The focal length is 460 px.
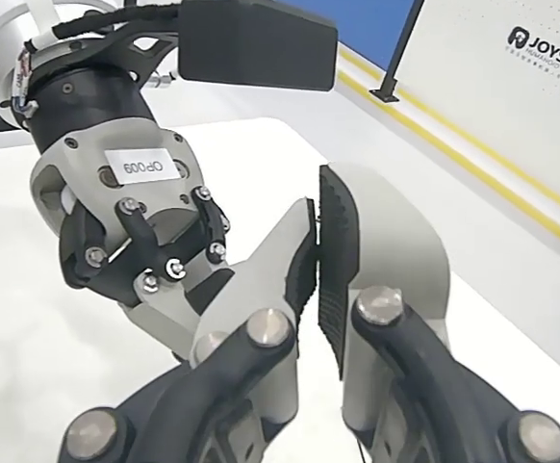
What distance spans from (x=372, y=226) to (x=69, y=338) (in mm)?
374

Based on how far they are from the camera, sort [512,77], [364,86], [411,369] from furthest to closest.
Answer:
1. [364,86]
2. [512,77]
3. [411,369]

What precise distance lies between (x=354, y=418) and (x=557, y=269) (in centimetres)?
186.2

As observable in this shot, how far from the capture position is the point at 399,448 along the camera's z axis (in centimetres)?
8.1

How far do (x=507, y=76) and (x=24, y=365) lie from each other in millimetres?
1747

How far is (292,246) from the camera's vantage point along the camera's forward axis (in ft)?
0.35

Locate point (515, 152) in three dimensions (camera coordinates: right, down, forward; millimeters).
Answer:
(911, -288, 1723)

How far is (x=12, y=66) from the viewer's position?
22.0cm

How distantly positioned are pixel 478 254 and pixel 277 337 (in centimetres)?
164.8

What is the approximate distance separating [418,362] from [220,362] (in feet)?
0.10

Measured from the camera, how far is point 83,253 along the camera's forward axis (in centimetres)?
20.7

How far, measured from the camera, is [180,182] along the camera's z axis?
0.24 metres

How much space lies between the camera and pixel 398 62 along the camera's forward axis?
190.0 centimetres

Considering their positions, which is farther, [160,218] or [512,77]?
[512,77]

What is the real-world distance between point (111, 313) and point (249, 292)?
0.37 meters

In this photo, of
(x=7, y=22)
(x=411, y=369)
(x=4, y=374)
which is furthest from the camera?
(x=4, y=374)

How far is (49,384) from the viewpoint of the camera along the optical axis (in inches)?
14.90

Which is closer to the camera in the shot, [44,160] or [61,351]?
[44,160]

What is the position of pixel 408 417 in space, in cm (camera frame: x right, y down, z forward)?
(2.0, 3.0, 7.6)

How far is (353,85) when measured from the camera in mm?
2011

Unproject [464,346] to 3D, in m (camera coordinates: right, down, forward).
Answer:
(0.191, 0.124, 0.492)

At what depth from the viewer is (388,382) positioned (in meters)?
0.08

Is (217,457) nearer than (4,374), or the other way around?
(217,457)
